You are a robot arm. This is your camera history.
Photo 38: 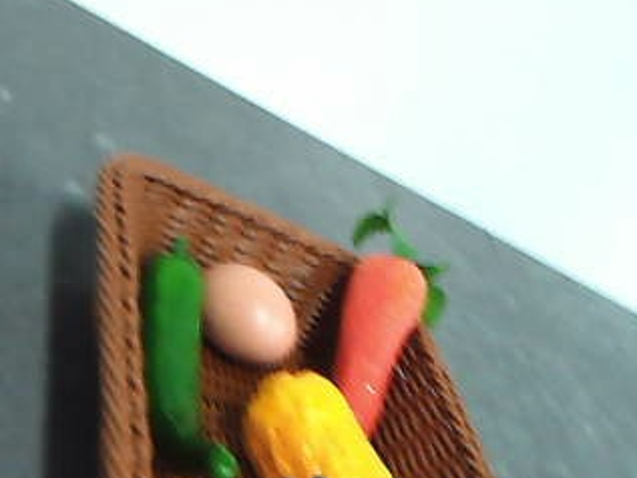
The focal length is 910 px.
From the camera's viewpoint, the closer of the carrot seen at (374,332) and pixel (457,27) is the carrot seen at (374,332).
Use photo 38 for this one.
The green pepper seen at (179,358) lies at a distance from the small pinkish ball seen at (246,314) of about 6 cm.
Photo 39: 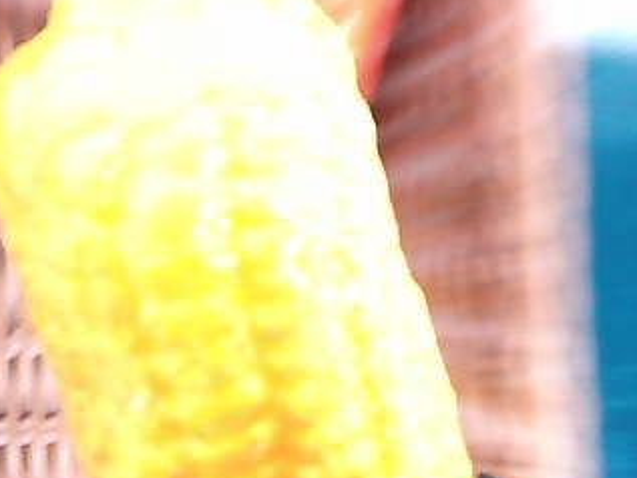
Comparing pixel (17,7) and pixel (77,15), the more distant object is pixel (17,7).
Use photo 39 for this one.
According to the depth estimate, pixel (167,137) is 8 cm from the camera.
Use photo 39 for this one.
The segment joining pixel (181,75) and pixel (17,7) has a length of 13 cm.
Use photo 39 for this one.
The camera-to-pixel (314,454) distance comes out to 9 cm.
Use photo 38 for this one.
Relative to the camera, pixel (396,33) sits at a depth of 80 cm.
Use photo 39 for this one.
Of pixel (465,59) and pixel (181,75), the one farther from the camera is pixel (465,59).
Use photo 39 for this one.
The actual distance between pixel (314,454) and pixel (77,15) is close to 5 cm.
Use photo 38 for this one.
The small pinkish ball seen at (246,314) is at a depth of 43 cm.
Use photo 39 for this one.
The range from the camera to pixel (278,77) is 9 cm.
